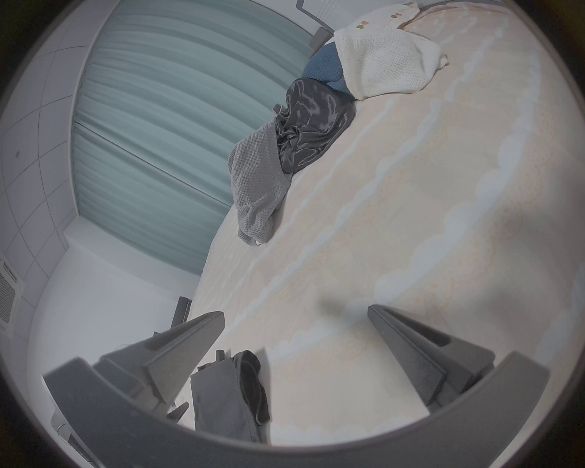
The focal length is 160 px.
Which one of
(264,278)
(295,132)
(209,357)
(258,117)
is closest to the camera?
(264,278)

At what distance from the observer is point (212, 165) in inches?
50.59

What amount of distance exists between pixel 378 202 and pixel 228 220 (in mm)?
984

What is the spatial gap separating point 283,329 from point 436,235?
0.475 feet

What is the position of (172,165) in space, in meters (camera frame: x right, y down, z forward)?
(-1.147, -0.656, 1.214)

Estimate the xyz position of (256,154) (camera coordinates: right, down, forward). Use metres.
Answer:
(-0.066, -0.147, 0.267)

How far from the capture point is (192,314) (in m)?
0.76

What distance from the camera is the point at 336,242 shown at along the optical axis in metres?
0.13

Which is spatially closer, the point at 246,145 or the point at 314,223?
the point at 314,223

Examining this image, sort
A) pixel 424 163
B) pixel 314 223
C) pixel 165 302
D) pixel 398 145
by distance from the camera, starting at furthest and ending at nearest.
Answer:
pixel 165 302
pixel 314 223
pixel 398 145
pixel 424 163

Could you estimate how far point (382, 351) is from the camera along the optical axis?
0.216ft

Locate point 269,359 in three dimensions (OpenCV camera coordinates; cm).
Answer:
(-2.3, 12.6, 13.4)

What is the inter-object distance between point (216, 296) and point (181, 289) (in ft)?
7.71

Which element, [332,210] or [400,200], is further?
[332,210]

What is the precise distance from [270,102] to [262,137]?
3.694 ft

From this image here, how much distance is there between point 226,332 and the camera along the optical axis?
0.25m

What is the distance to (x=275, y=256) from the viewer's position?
21.7 cm

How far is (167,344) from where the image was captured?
45 millimetres

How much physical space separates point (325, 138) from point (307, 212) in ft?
0.44

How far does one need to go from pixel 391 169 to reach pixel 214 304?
499mm

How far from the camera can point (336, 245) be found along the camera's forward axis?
5.15 inches

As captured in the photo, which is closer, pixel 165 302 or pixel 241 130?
pixel 241 130

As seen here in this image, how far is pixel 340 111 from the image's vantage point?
0.20 metres
